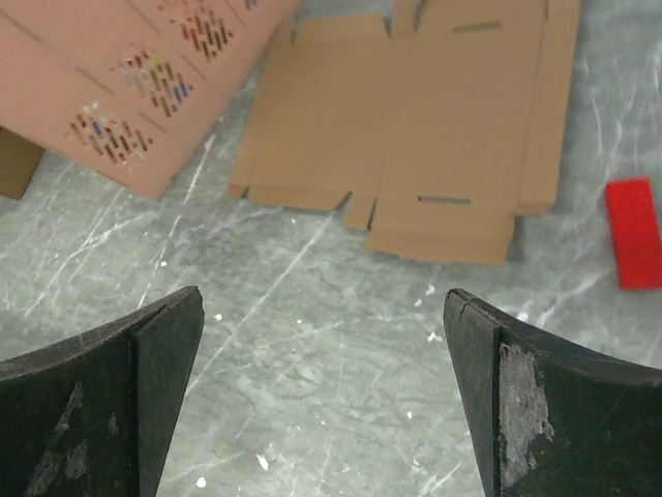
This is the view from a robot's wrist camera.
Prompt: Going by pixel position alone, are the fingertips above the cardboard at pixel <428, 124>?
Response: no

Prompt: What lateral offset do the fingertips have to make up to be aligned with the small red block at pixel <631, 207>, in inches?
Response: right 9.0

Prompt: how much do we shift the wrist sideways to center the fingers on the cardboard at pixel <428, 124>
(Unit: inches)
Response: right 3.7

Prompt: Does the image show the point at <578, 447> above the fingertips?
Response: no

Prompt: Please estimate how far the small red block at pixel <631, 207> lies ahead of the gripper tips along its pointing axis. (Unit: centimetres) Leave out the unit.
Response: 14.0

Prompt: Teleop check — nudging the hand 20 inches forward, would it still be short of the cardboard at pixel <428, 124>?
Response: no

